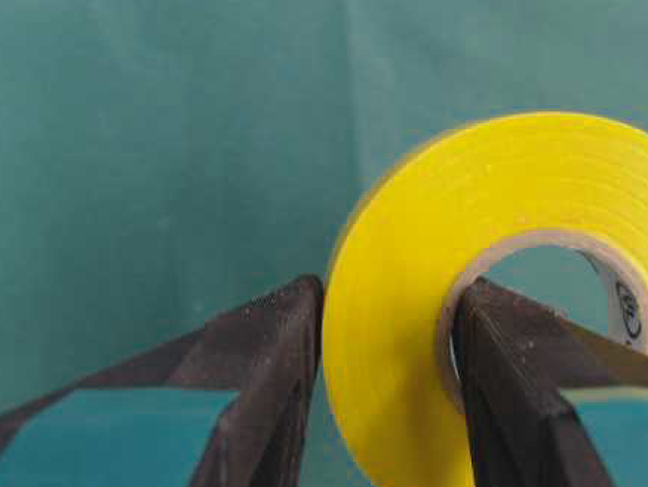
Please tell me the depth of the yellow roll seen at (393, 302) as seen from the camera. (in meters) Just the number. 0.143
Depth estimate for point (28, 281), please. (in meters) Just the number. 0.237
Estimate how far point (438, 371) lies from the yellow roll seen at (393, 302) in the physical scene. (in meters) Just the number. 0.013
Looking at this photo, would you say point (208, 238) is nearer to the camera than point (438, 371)? No
With point (536, 199) as zero, what's the depth of point (632, 8), in meters? Just the number. 0.115
